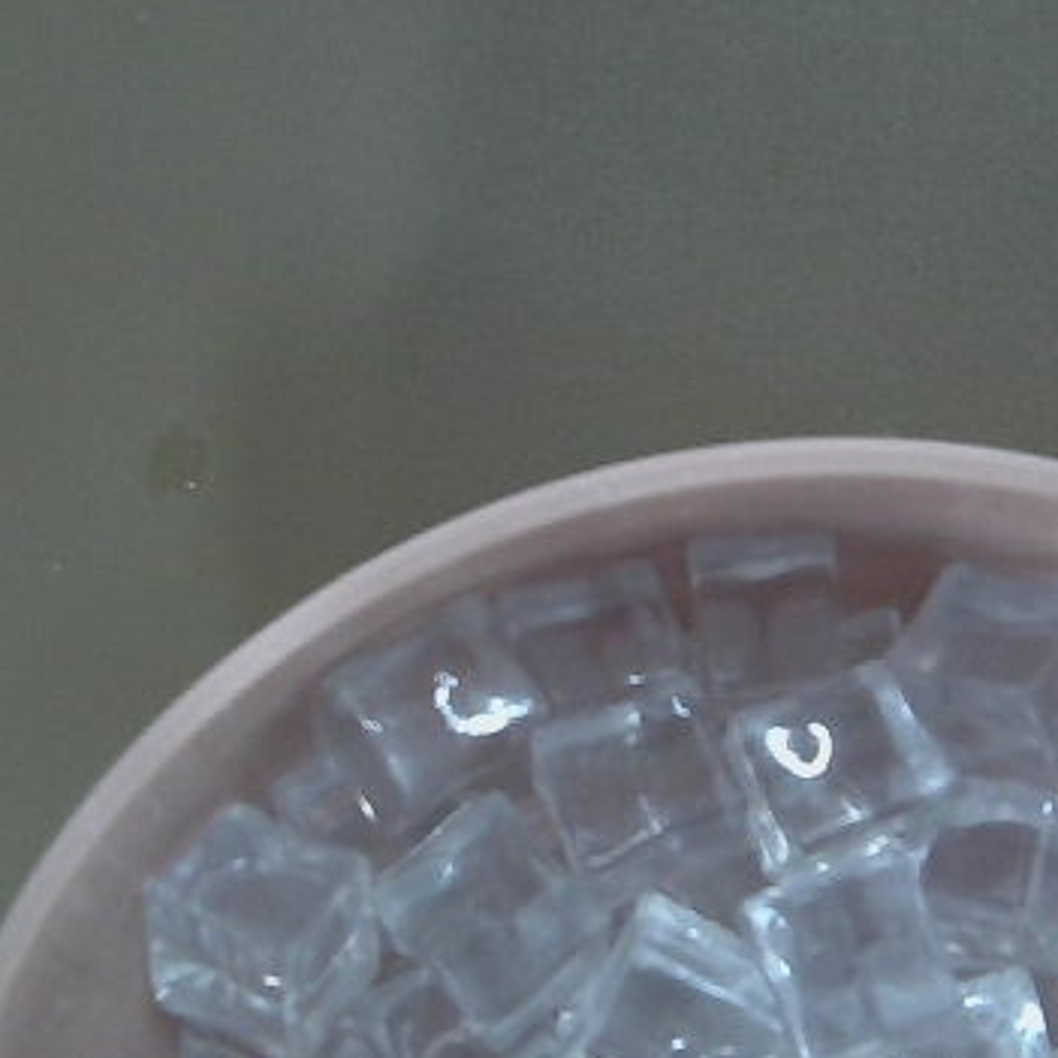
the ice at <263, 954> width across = 3.1 cm
